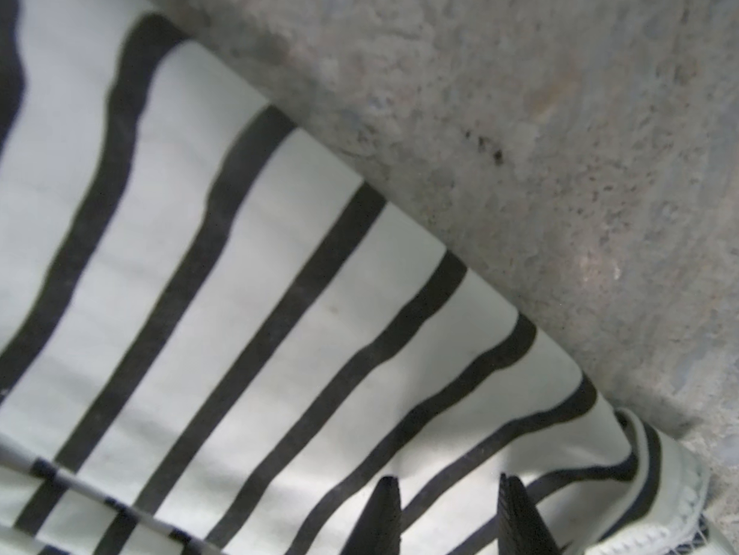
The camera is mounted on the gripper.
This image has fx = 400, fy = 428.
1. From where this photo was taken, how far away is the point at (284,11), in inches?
2.7
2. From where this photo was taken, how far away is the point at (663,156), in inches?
2.6
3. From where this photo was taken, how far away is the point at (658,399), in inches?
3.4
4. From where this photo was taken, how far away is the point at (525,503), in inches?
3.1
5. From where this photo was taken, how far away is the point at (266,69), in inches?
2.8
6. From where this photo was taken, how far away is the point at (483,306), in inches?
3.1
